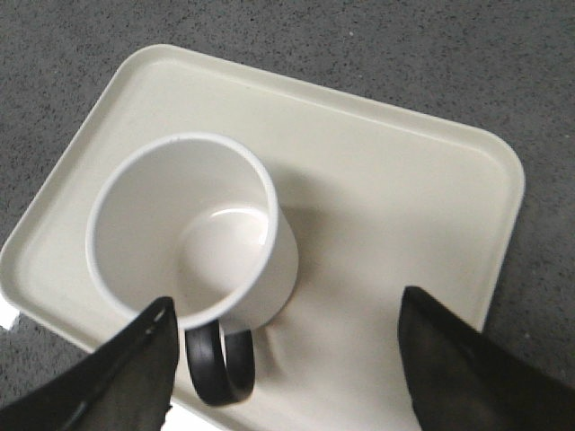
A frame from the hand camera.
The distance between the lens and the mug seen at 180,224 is 28.8cm.
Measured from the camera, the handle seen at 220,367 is 19.1cm away.
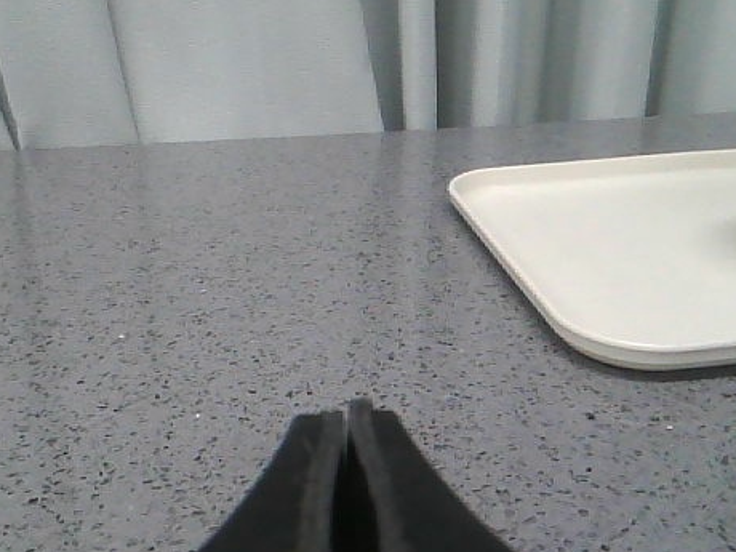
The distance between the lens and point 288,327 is 32.1cm.
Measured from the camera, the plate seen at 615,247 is 38.8cm away.
